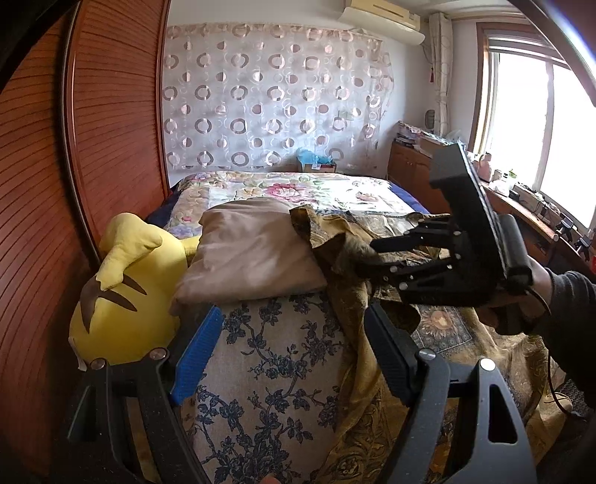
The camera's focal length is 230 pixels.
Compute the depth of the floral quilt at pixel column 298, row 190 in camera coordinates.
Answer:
48.5 in
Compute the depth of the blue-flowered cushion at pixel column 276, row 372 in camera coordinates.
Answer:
7.2 in
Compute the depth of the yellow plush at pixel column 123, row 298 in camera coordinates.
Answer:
12.8 in
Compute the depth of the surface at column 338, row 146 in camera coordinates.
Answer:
79.3 in
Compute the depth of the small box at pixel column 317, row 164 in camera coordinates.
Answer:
74.8 in
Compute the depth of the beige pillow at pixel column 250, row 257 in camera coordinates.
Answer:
10.9 in
